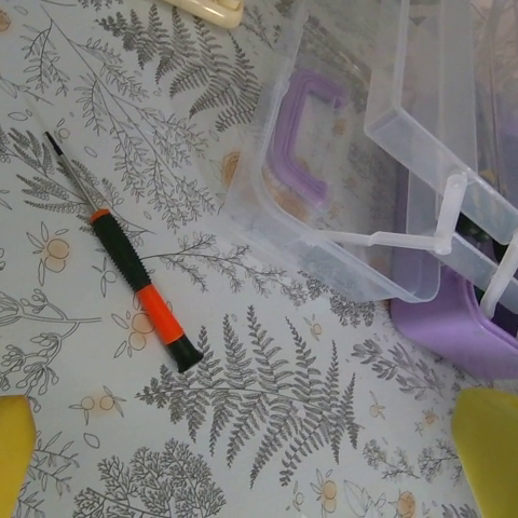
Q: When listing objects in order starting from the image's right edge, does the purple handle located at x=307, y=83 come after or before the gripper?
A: before
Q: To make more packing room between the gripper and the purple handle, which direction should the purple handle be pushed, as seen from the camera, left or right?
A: right
